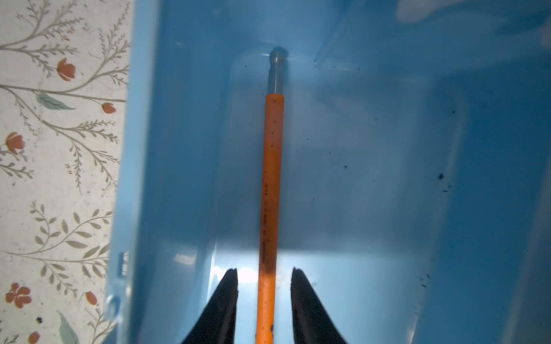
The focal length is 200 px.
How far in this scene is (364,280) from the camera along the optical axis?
0.128 meters

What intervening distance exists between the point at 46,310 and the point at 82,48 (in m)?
0.160

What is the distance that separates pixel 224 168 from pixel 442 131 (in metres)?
0.131

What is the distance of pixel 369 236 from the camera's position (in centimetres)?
12.5

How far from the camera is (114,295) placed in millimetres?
50

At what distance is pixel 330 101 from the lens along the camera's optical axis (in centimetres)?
11.5

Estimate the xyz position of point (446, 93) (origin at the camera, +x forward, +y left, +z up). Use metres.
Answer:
(0.119, -0.099, 0.043)

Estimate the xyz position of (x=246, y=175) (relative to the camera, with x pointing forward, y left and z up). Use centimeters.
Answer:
(11.6, 1.8, -0.2)

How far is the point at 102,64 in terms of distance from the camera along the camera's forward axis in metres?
0.109

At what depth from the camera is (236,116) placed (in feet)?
0.369

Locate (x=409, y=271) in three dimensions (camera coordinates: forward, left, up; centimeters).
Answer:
(12.9, -8.4, -5.9)

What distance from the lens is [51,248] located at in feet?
0.389

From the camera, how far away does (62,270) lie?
121 millimetres

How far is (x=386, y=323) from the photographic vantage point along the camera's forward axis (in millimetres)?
132

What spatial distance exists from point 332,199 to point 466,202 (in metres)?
0.074

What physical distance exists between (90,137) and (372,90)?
0.171 meters

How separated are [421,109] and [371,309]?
120 millimetres

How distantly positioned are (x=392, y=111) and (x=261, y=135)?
0.256ft
